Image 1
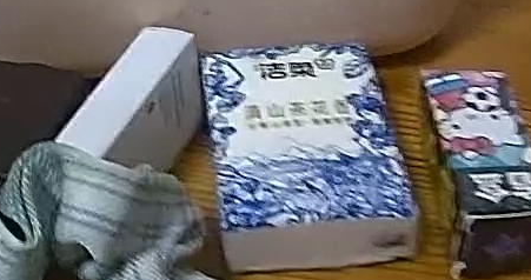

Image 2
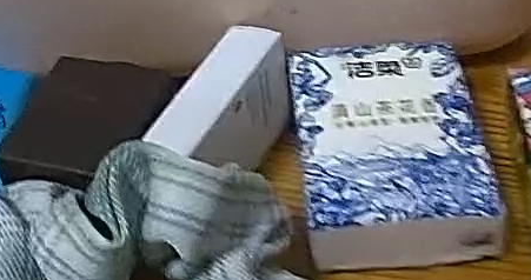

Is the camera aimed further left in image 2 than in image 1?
Yes
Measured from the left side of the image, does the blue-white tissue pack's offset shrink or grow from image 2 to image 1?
Shrink
